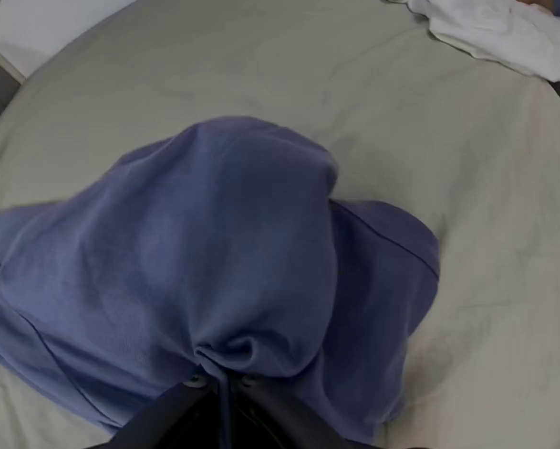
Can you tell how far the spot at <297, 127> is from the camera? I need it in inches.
6.3in
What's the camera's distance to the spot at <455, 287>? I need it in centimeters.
10.3cm
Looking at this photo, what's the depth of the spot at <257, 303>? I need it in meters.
0.098m
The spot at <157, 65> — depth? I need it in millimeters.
255mm
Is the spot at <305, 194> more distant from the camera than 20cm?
No
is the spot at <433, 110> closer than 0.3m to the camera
Yes
